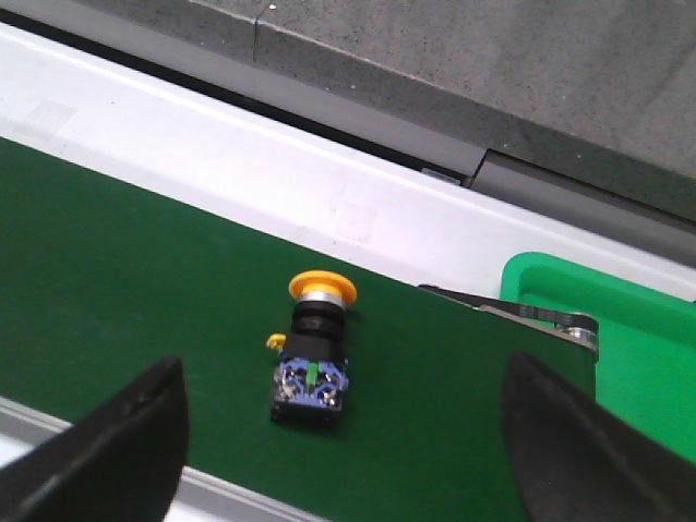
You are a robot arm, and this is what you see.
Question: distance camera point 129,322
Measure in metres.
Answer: 0.290 metres

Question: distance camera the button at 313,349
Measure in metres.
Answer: 0.274 metres

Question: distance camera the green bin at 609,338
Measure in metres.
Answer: 0.432 metres

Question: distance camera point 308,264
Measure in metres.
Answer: 0.335 metres

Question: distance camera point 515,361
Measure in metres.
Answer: 0.116 metres

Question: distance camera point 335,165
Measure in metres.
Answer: 0.491 metres

